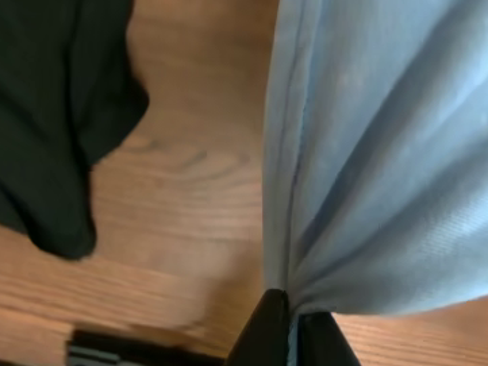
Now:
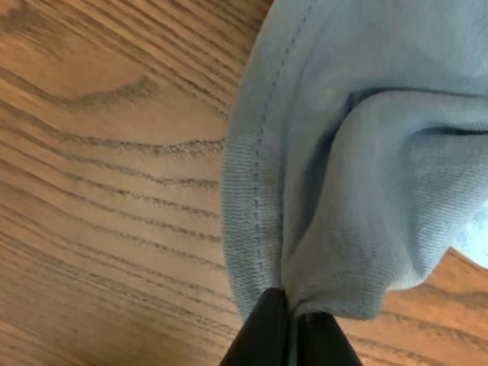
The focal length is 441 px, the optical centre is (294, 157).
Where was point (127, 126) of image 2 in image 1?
[203, 171]
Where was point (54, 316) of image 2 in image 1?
[196, 265]
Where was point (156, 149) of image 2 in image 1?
[216, 176]
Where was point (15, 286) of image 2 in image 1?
[176, 256]
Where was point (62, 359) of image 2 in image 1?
[204, 286]
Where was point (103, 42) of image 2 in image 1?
[186, 143]
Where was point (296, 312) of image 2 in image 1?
on the gripper
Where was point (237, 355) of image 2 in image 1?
on the gripper
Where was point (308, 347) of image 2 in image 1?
on the gripper
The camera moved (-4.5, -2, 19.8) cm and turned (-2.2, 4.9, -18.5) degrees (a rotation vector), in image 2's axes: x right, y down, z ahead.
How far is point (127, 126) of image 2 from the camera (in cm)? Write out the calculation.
Same point in image 1: (203, 171)
Lens distortion: small
With the camera's turn undone = (203, 171) rotated by (2.2, -4.9, 18.5) degrees = (166, 118)
Shift in x = 166 - 127 = 39 px
Pixels from centre = 166 - 294 = -128 px
Depth = (focal length * move right - pixels from centre * move ahead) / shift = (441 * (-4.5) - (-128) * 19.8) / 39 = (-1984.5 - (-2534.4)) / 39 = 549.9 / 39 = 14.1 cm
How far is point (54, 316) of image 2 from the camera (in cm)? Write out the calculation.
Same point in image 1: (196, 265)
Lens distortion: small
With the camera's turn undone = (196, 265) rotated by (2.2, -4.9, 18.5) degrees = (130, 207)
Shift in y = 207 - 316 = -109 px
Pixels from centre = 207 - 157 = 50 px
Depth = (focal length * move down - pixels from centre * move ahead) / shift = (441 * (-2) - 50 * 19.8) / (-109) = (-882 - 990) / (-109) = -1872 / (-109) = 17.2 cm
